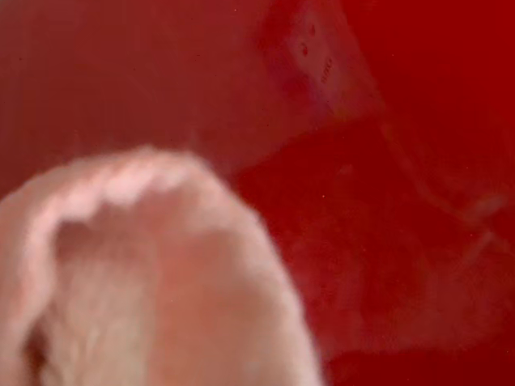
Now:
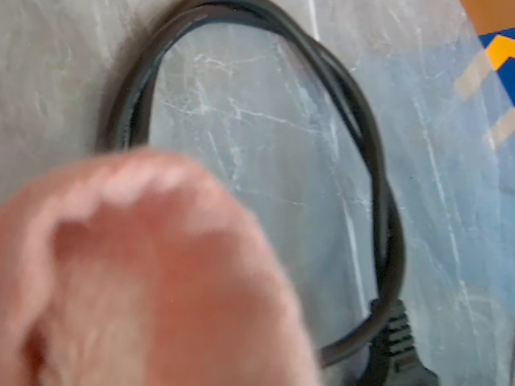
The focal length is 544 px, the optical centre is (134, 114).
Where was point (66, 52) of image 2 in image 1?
out of view
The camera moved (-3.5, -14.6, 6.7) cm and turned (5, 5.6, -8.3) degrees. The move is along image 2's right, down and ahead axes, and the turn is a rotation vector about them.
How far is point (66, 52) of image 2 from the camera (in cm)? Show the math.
Match in image 1: out of view, so can't triangulate
Estimated depth ≈ 17.4 cm
